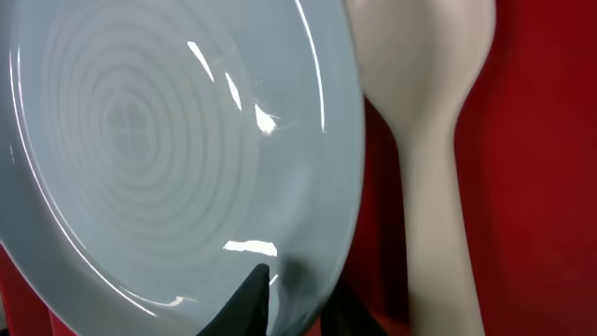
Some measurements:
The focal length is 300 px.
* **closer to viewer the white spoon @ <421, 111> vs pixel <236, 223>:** the white spoon @ <421, 111>
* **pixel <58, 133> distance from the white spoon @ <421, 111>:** 15.9 centimeters
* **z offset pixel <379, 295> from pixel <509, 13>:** 2.0 centimeters
